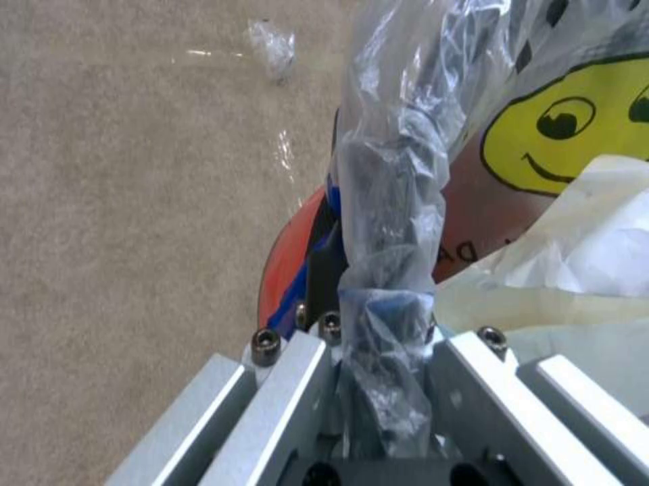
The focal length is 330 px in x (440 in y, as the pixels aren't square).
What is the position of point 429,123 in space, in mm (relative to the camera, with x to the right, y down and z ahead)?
(34, -28, 105)

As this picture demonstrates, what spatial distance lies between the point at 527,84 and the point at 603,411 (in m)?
0.135

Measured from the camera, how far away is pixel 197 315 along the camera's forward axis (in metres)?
0.461

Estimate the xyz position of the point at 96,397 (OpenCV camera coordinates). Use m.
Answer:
(-0.267, 0.137, 0.383)

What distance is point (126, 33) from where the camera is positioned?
0.559 metres

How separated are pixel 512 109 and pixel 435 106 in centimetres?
9.6

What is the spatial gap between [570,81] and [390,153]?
12.0 cm

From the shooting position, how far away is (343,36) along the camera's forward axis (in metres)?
0.816

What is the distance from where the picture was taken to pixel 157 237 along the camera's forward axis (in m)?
0.471

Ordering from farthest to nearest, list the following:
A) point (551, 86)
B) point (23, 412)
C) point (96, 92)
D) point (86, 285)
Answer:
point (96, 92) → point (86, 285) → point (23, 412) → point (551, 86)

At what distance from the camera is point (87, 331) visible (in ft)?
1.313

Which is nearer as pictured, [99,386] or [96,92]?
[99,386]

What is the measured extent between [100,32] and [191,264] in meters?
0.338

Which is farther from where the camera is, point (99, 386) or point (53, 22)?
point (53, 22)

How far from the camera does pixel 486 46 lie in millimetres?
109

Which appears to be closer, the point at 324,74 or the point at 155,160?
the point at 155,160

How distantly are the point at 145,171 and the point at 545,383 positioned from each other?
0.537 meters

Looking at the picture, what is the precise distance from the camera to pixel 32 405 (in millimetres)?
358

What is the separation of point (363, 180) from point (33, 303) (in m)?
0.458

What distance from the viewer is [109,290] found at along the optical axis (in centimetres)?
42.4

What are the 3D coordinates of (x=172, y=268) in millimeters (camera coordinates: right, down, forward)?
(-215, 29, 466)

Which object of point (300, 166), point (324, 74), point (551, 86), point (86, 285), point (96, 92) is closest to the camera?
point (551, 86)

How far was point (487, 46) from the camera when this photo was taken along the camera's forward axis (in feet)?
0.358
